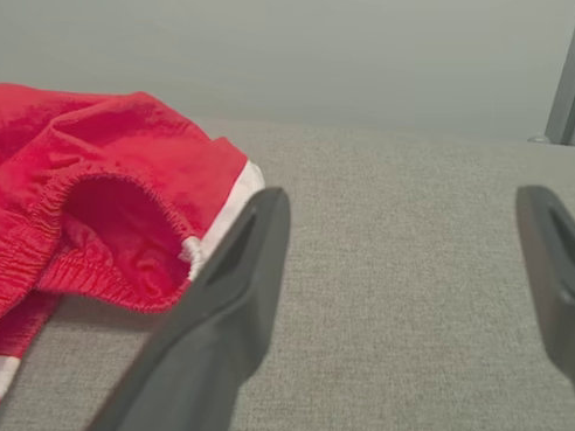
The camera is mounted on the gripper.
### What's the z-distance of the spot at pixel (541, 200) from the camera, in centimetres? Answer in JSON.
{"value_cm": 9.2}

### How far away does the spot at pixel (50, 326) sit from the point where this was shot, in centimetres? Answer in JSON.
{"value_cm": 27.2}

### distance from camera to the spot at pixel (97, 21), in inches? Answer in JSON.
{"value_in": 28.2}

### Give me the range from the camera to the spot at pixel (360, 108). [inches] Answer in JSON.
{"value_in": 29.2}

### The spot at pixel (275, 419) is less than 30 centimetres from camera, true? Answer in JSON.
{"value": true}

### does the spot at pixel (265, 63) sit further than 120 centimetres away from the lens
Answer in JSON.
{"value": false}

